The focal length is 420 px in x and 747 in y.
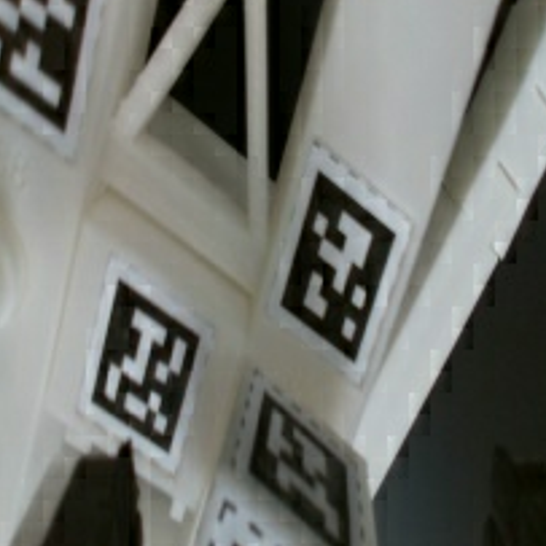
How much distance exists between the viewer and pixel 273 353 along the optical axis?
95 mm

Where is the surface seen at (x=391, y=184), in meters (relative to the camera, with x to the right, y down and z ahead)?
(0.024, -0.010, 0.086)

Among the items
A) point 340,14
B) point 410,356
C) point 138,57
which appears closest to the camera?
point 340,14

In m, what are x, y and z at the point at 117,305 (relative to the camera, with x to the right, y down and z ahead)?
(-0.034, 0.004, 0.095)

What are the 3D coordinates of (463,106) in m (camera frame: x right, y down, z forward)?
(0.038, -0.019, 0.083)

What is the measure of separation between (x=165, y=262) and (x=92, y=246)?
0.01 meters

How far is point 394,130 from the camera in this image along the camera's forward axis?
84 millimetres

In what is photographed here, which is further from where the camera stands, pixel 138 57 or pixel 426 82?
pixel 138 57

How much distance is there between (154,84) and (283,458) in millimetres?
54

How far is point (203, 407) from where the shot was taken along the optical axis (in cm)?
9.9

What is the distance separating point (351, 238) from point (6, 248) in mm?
71

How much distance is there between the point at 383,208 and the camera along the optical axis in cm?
8.7

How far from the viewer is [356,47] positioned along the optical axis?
0.08 metres

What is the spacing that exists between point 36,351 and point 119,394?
1.8cm

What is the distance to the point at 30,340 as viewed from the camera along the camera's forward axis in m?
0.10

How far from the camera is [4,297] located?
0.286 ft

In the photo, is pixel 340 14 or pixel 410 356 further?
pixel 410 356

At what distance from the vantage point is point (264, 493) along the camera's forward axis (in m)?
0.07

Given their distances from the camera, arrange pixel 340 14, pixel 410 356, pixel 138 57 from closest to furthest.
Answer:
pixel 340 14 < pixel 138 57 < pixel 410 356

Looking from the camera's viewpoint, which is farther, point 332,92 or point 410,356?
point 410,356

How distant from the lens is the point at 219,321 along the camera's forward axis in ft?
0.31

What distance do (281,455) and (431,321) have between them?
0.334 feet
